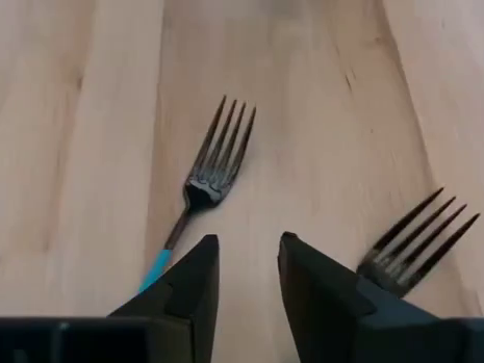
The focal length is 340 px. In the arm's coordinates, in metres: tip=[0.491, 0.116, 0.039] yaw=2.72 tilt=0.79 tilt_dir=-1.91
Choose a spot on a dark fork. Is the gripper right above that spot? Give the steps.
Dark fork: pixel (385, 266)
Spot straight below the gripper: (254, 272)
Gap right in the image ≈ 0.056 m
Gap up in the image ≈ 0.001 m
Image right, in the arm's axes = (cos(yaw), sin(yaw)) = (cos(2.72), sin(2.72)) = (-0.912, 0.409)
Image up, in the arm's axes = (-sin(yaw), cos(yaw)) = (-0.409, -0.912)
Move = gap right × image right + gap up × image up = 0.056 × (-0.912, 0.409) + 0.001 × (-0.409, -0.912) = (-0.051, 0.022) m
Target = tip + move = (0.491, 0.116) + (-0.051, 0.022) = (0.440, 0.138) m
Distance to move = √((-0.051)² + 0.022²) = 0.056 m
Lined up (within 0.02 m)? 0.056 ≥ 0.02, so no
